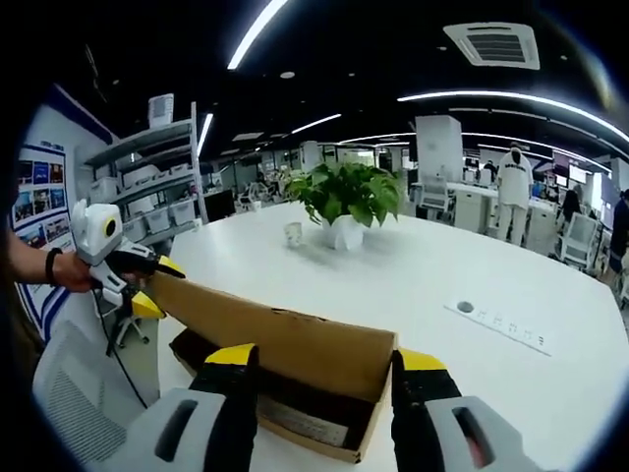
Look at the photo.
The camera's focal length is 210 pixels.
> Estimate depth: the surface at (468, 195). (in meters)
roughly 2.36 m
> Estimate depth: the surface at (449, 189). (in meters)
roughly 2.66 m
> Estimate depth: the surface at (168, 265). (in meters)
roughly 0.24 m
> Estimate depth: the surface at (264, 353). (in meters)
roughly 0.11 m
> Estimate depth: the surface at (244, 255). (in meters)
roughly 0.75 m
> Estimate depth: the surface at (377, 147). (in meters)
roughly 5.40 m
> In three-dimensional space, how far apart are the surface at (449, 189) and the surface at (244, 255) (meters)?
roughly 3.08 m
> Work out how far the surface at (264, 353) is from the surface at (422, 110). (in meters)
roughly 6.00 m
